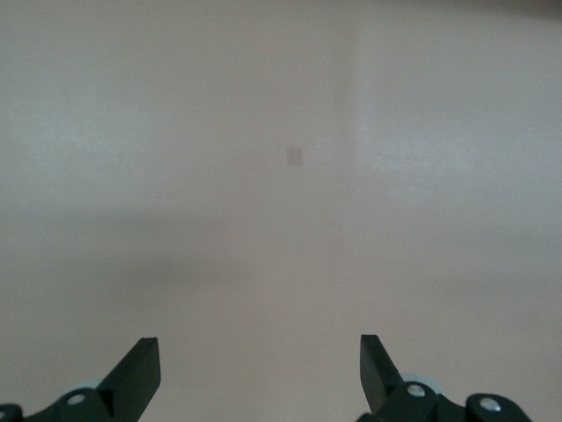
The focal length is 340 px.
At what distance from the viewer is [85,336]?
0.57 meters

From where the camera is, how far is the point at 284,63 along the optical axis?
530 millimetres

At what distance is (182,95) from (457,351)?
63.1 centimetres

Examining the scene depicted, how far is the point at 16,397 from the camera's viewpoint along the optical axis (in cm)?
58.3

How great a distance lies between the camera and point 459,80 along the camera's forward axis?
537 millimetres

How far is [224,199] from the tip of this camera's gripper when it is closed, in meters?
0.41

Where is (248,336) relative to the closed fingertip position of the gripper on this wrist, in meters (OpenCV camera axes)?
(-0.049, 0.145, 0.415)

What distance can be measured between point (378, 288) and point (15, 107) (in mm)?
655

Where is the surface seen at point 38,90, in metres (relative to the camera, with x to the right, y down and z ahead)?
(-0.385, -0.195, 0.529)

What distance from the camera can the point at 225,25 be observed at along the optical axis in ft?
1.71

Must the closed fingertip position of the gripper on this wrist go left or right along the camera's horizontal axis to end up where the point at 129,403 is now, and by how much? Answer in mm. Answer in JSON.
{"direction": "left", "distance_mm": 45}

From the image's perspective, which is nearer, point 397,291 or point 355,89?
point 355,89

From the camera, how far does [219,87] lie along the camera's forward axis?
53.3 cm

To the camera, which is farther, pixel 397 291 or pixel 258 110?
pixel 397 291

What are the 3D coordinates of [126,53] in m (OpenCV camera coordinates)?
(-0.244, -0.251, 0.525)

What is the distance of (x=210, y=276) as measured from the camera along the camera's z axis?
56.7 centimetres

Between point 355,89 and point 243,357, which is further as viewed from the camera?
point 243,357

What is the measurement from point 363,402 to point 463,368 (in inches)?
7.30

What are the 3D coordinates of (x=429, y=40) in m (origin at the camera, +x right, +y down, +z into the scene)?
(0.229, -0.274, 0.529)

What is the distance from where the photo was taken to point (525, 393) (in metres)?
0.60

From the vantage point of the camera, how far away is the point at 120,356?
578mm

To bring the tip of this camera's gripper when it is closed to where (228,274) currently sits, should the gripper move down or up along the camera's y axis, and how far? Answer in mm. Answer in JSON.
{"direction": "down", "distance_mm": 38}

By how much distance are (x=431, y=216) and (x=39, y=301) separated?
671 mm

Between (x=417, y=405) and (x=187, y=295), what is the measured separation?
1.703ft

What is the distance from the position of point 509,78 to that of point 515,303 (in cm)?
37.5
